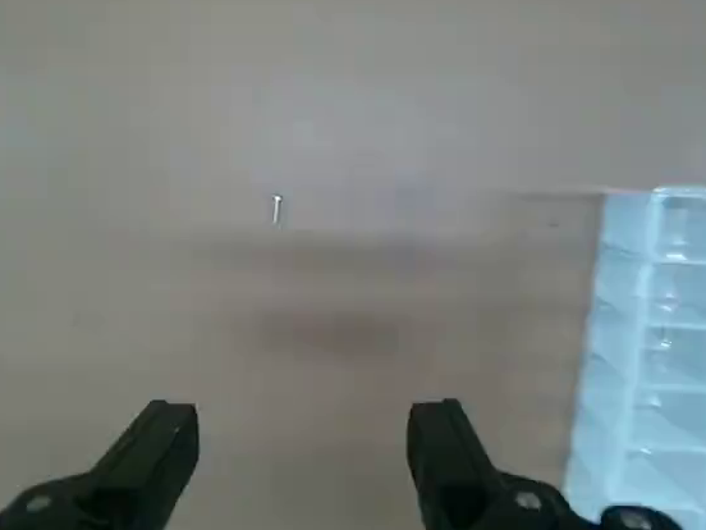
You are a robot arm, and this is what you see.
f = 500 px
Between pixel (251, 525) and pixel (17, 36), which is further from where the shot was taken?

Pixel (251, 525)

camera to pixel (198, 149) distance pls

49.2 cm

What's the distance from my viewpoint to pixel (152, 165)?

49.4 cm

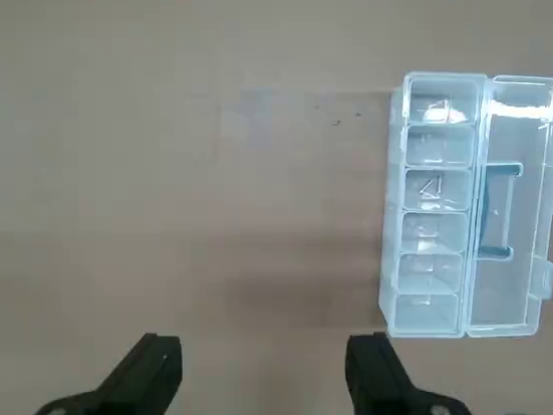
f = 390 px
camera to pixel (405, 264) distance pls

59.6 cm

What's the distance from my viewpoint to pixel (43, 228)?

62.3 cm

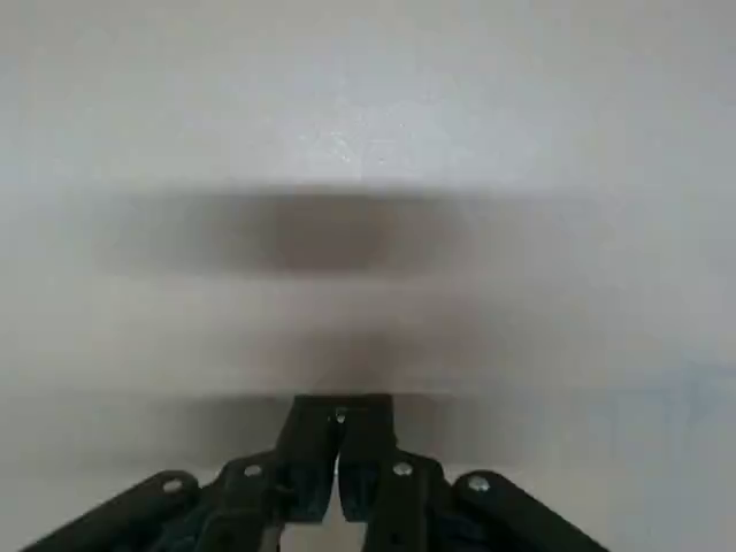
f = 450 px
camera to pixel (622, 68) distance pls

14.3 cm

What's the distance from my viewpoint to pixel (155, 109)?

14.3 cm

